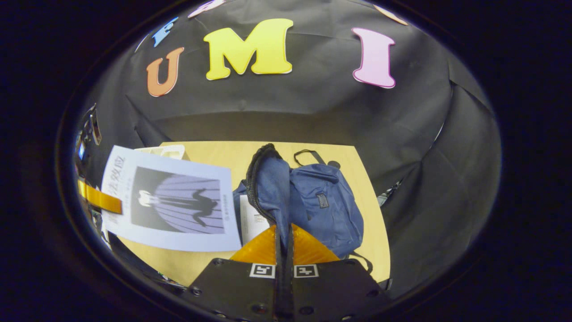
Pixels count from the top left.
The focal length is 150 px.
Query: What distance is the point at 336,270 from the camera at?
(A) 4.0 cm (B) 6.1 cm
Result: B
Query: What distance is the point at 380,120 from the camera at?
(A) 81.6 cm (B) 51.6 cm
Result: B
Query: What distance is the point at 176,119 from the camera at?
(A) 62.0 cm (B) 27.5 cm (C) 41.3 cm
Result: A
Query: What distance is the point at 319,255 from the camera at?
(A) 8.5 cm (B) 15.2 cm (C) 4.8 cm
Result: A
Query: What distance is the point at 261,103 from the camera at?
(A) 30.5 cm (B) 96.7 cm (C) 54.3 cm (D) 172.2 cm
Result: C
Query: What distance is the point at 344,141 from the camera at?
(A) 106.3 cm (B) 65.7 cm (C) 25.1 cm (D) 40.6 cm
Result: B
